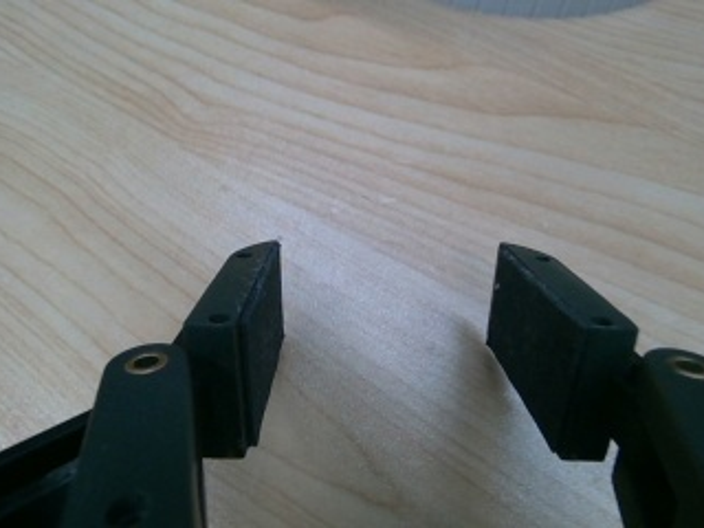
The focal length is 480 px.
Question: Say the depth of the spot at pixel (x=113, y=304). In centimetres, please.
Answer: 11.6

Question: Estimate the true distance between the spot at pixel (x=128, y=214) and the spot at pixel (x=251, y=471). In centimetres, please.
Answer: 7.6

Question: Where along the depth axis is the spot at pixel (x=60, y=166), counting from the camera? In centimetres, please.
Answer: 13.7

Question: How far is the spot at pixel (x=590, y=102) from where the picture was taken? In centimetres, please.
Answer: 15.4

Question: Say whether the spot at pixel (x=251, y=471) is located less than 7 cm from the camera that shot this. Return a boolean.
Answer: False

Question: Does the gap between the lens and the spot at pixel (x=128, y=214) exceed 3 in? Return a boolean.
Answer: True

